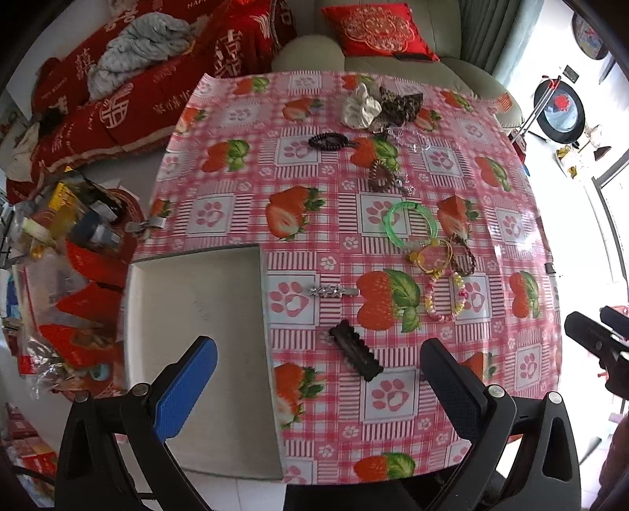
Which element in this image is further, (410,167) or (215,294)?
(410,167)

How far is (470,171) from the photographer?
357mm

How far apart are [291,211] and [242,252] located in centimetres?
9.1

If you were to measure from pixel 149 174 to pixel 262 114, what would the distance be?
1.01m

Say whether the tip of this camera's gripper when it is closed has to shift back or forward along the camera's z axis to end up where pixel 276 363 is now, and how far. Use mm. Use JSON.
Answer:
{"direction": "forward", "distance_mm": 145}

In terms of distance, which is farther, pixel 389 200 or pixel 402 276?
pixel 389 200

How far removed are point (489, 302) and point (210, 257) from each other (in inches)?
15.78

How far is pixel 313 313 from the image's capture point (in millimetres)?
293

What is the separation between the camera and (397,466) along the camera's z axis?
0.23 meters

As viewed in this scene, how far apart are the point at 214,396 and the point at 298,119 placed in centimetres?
47.4

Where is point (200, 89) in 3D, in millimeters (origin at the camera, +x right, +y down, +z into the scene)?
(-282, -432, 415)

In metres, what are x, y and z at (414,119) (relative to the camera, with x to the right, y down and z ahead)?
(0.186, -0.287, 0.375)

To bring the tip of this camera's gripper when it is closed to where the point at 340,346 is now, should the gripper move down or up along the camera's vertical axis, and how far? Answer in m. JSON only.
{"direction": "down", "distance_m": 0.058}

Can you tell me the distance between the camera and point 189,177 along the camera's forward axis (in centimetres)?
36.1

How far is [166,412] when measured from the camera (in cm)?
6.1

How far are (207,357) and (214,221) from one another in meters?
0.27

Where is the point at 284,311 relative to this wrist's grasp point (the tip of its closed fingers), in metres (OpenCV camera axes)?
(-0.040, 0.017, 0.163)

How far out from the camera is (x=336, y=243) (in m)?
0.32

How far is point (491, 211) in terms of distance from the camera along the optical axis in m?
0.33

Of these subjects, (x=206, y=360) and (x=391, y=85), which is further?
(x=391, y=85)

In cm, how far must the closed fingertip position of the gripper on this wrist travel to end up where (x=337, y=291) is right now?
16.3

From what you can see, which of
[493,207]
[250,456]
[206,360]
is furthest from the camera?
[493,207]

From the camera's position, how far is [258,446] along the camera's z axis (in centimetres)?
23.8

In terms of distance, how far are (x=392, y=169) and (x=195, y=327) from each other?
0.38 metres

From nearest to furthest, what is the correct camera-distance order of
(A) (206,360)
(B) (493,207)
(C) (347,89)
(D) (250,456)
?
(A) (206,360) → (D) (250,456) → (B) (493,207) → (C) (347,89)

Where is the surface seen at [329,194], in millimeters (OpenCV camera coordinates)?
(18, -107, 340)

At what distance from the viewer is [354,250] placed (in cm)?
31.6
